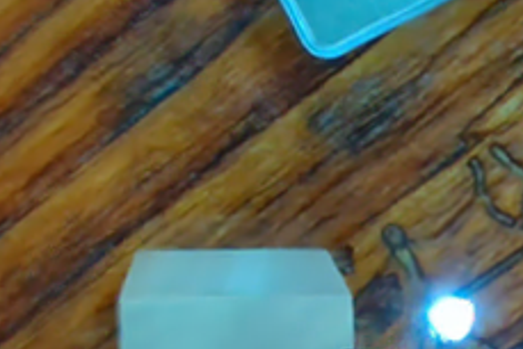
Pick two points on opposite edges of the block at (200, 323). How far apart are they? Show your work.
Real size ≈ 5.3 cm
Edge pixels: (119, 325), (352, 321)
Size in pixels = √((352 − 119)² + (325 − 321)²) = 233 px
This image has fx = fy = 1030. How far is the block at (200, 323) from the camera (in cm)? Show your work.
Distance from the camera = focal length × real size ÷ size in pixels = 1030 × 5.3 ÷ 233 = 23.4 cm
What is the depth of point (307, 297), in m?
0.23
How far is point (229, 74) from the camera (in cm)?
31.5
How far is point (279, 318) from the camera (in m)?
0.23
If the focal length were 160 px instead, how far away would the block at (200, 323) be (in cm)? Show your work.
Distance from the camera = focal length × real size ÷ size in pixels = 160 × 5.3 ÷ 233 = 3.6 cm
